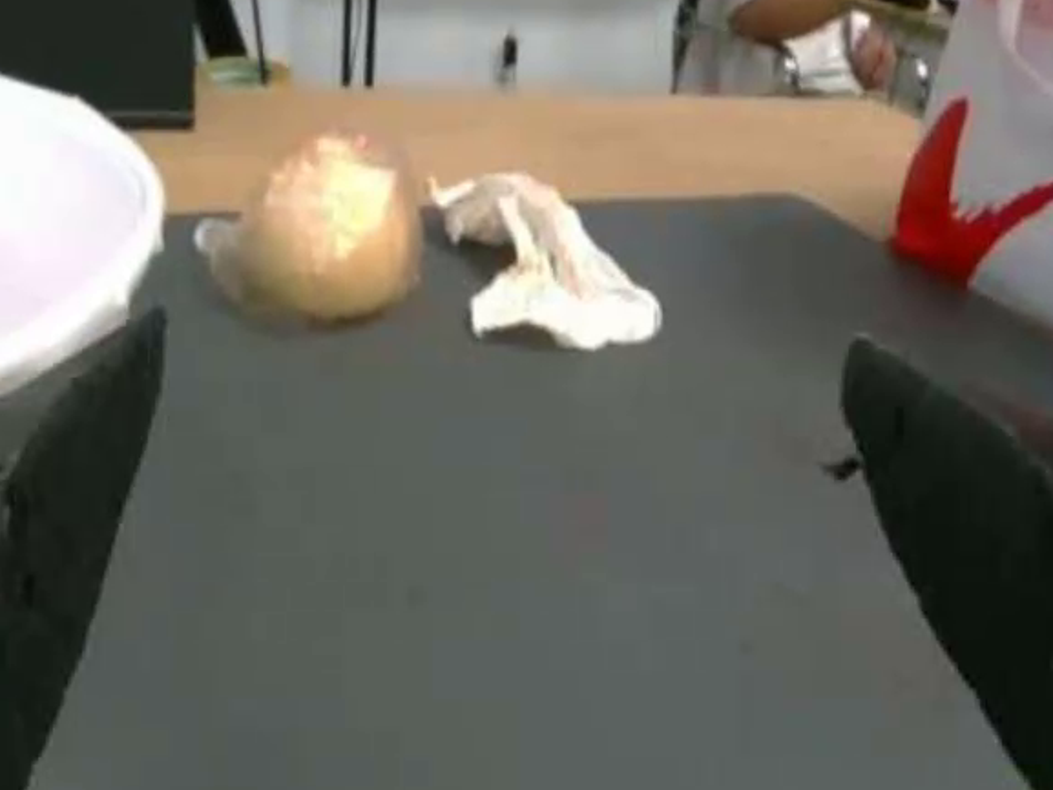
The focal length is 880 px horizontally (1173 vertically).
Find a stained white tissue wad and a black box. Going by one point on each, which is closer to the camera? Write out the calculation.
Stained white tissue wad: at (562, 287), depth ≈ 44.6 cm
Black box: at (70, 4), depth ≈ 57.5 cm
Compare the depths: 44.6 < 57.5
Closer: stained white tissue wad
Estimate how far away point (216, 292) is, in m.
0.427
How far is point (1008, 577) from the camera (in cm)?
9.2
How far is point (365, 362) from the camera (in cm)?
38.9
